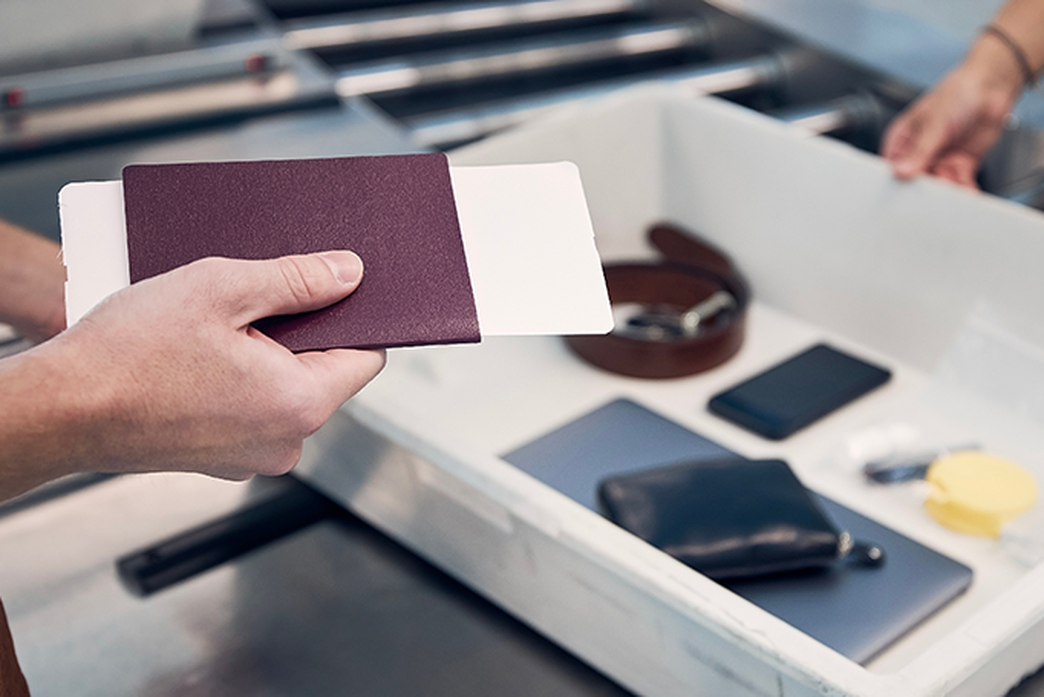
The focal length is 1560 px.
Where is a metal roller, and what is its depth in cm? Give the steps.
Position in the image: (519, 60)
Edge pixels: (337, 83), (707, 29)
Span in the image = sqrt((707 - 337)**2 + (83 - 29)**2) = 374 px
Real span ~ 35.7 cm
Distance from the camera = focal length * real span / span in the image = 1560 * 35.7 / 374 = 148.9 cm
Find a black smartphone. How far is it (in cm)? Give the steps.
Position in the image: (799, 391)
Edge pixels: (712, 412), (887, 369)
Span in the image = sqrt((887 - 712)**2 + (412 - 369)**2) = 180 px
Real span ~ 12.0 cm
Distance from the camera = focal length * real span / span in the image = 1560 * 12.0 / 180 = 104.0 cm
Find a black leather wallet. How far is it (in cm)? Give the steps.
Position in the image: (729, 518)
Edge pixels: (597, 492), (882, 552)
Span in the image = sqrt((882 - 597)**2 + (552 - 492)**2) = 291 px
Real span ~ 15.6 cm
Distance from the camera = focal length * real span / span in the image = 1560 * 15.6 / 291 = 83.6 cm
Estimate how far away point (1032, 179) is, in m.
1.282
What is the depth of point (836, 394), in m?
1.039
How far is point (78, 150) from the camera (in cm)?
118.6
